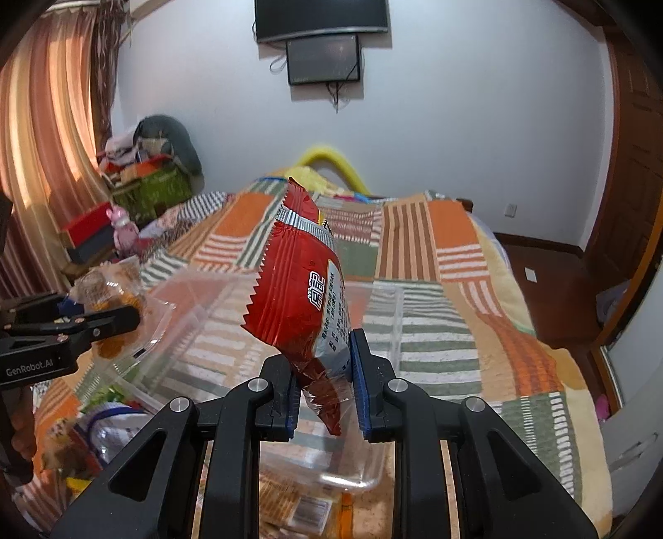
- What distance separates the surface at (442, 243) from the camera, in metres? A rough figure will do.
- 0.51m.
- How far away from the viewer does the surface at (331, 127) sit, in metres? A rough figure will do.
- 1.30m.
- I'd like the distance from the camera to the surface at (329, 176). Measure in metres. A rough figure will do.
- 1.47m.
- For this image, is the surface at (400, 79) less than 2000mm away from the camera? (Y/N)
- Y.
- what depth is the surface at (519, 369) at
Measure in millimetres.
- 180mm.
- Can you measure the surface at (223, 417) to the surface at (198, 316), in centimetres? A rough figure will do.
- 29cm.
